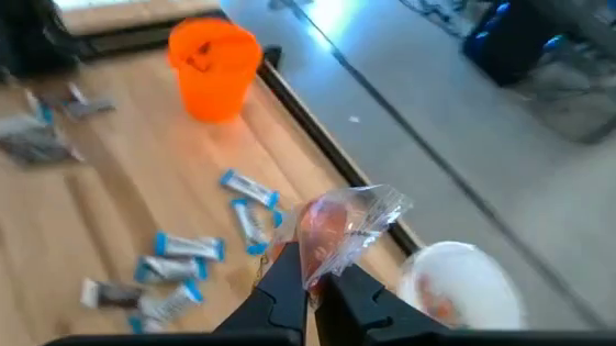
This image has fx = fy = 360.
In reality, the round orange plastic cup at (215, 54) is 13.6 centimetres wide.
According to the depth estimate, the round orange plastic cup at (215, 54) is 65.6 centimetres from the camera.
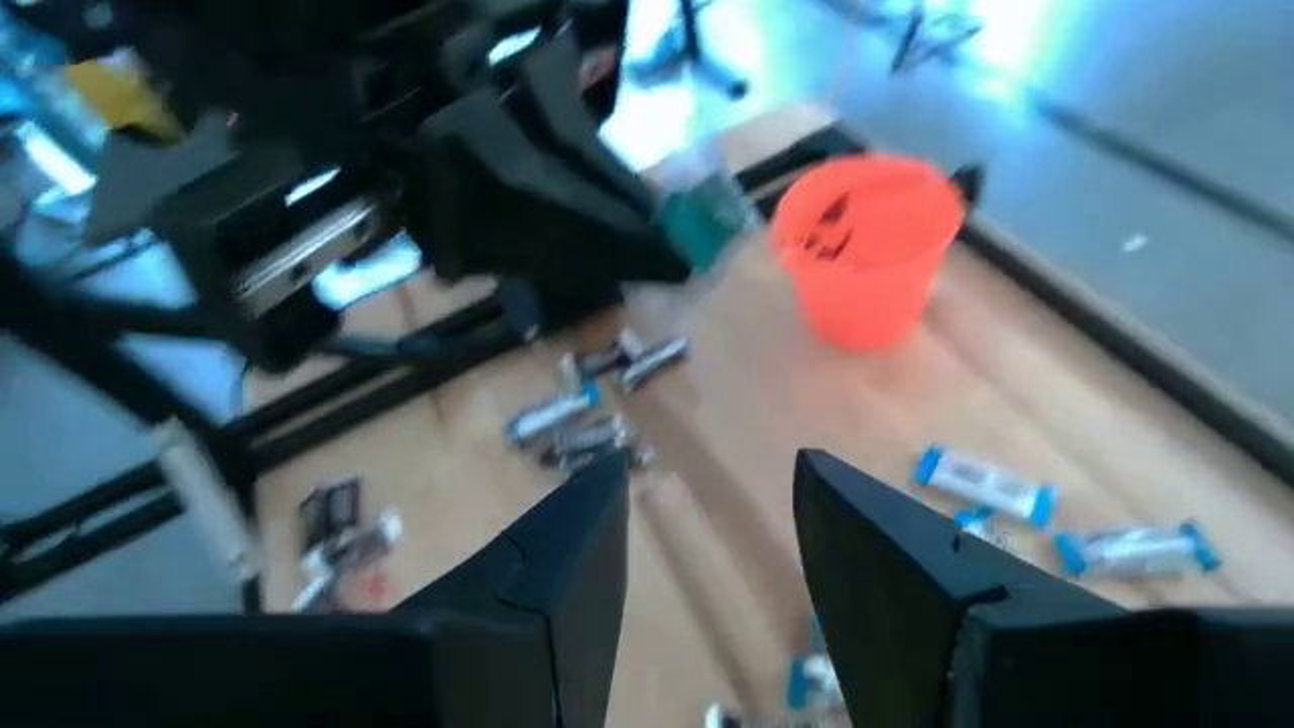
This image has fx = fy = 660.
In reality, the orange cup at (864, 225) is 14.5 centimetres wide.
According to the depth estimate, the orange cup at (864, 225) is 62.8 centimetres from the camera.
